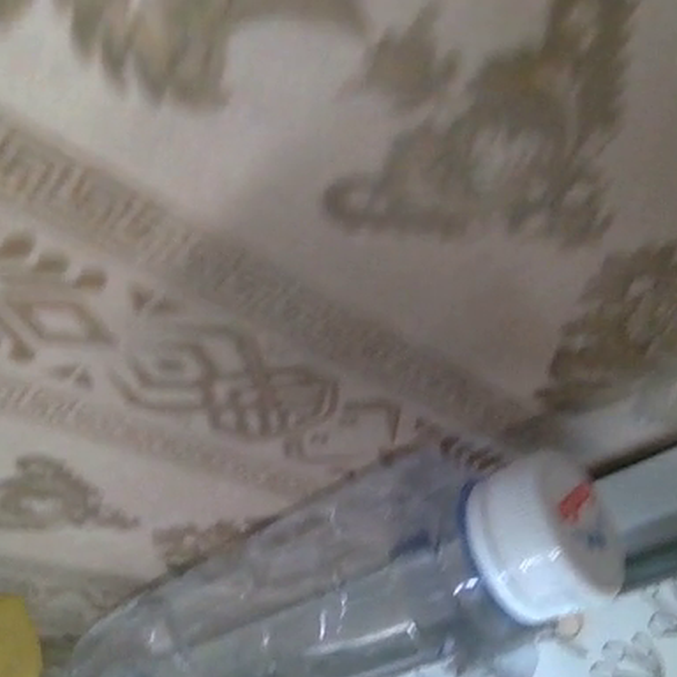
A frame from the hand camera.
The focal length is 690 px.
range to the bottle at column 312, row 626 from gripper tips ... 8 centimeters
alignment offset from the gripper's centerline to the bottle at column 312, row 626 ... left: 1 centimeter and down: 6 centimeters
